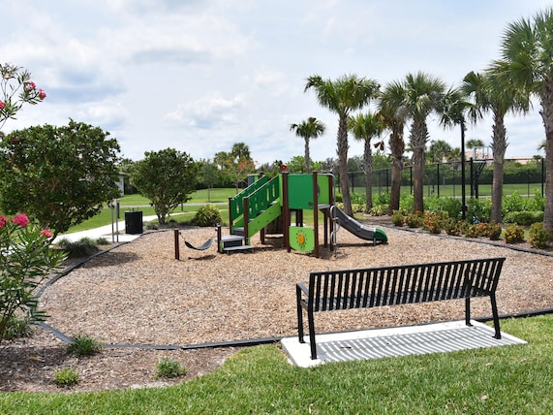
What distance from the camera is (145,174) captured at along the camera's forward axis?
766 inches

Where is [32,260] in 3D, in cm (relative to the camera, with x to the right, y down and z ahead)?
(-236, 51, 479)

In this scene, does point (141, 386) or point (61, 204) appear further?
point (61, 204)

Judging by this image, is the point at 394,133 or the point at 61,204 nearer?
the point at 61,204

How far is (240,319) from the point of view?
20.4 feet

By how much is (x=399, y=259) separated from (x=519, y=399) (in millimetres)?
7401

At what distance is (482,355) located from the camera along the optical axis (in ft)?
14.1

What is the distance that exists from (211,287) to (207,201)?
34.1 meters

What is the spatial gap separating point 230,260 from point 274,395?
293 inches

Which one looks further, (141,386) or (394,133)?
(394,133)

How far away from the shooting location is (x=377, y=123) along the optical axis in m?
27.2

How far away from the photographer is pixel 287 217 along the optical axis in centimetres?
1206

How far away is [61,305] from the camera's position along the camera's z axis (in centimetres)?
718

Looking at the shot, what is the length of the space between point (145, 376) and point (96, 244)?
10.5m

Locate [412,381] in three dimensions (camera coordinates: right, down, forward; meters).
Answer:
(1.01, 1.30, 3.69)

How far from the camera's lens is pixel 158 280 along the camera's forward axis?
889 cm

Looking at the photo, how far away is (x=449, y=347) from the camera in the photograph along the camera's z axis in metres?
4.64

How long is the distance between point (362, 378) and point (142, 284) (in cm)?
563

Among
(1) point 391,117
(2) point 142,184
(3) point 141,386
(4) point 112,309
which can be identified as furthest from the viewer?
(1) point 391,117

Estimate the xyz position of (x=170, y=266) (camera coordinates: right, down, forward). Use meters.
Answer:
(-2.22, 1.23, 10.40)

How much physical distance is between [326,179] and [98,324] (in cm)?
711

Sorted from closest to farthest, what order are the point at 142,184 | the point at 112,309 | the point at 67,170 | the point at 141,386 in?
the point at 141,386
the point at 112,309
the point at 67,170
the point at 142,184

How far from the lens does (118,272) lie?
974 centimetres
